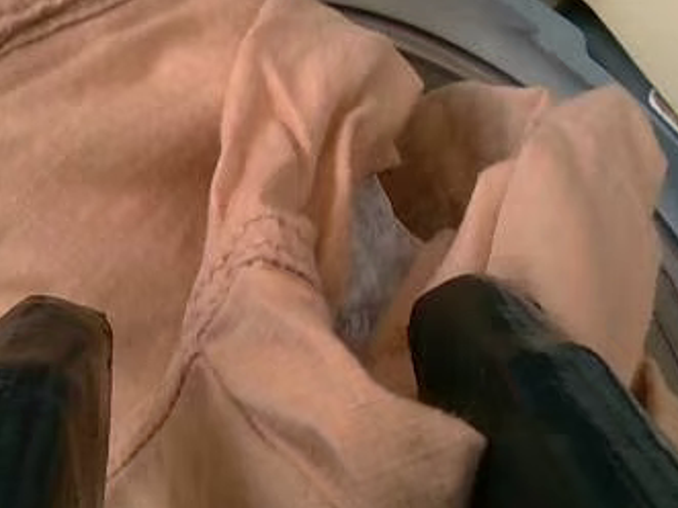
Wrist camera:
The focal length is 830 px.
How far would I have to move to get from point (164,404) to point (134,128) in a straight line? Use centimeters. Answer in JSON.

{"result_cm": 4.4}

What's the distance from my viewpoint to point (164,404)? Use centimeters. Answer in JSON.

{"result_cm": 10.4}

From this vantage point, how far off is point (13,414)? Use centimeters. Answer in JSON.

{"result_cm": 6.6}

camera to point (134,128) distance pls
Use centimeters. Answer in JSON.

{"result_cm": 12.3}

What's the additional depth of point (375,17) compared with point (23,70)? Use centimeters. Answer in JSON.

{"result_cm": 32.2}

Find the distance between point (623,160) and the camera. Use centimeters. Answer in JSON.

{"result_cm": 12.7}

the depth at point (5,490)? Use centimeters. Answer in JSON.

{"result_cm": 6.0}

